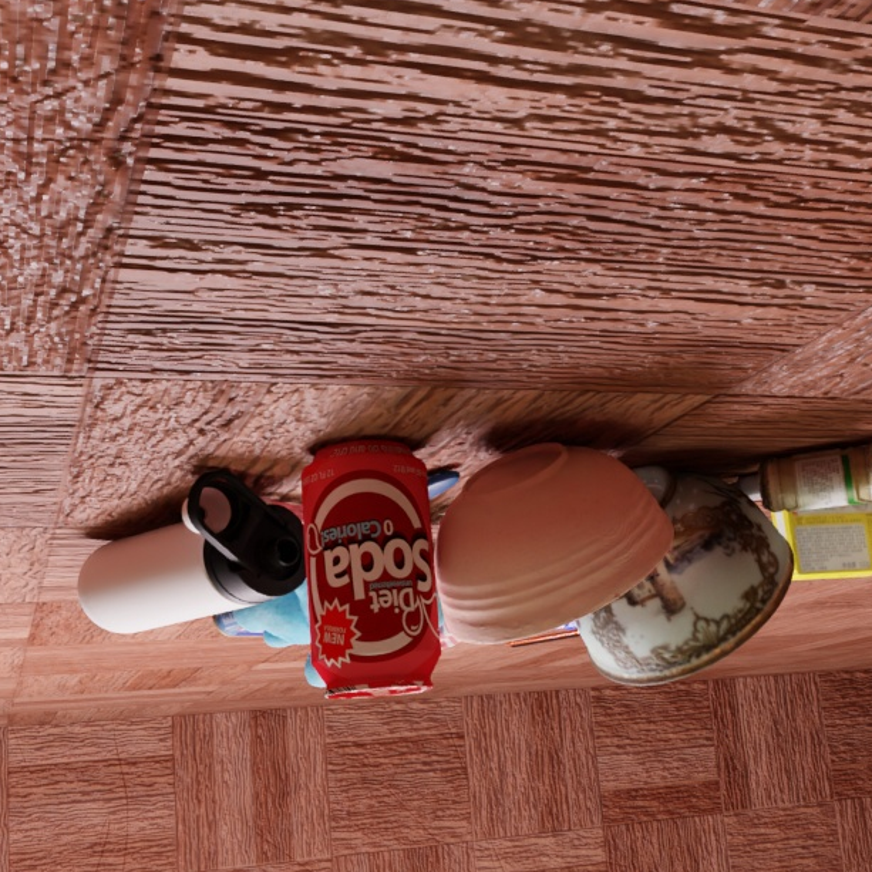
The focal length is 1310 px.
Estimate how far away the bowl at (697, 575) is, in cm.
87.7
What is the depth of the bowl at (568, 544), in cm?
78.1
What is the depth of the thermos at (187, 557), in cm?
87.7
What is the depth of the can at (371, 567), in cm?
76.0
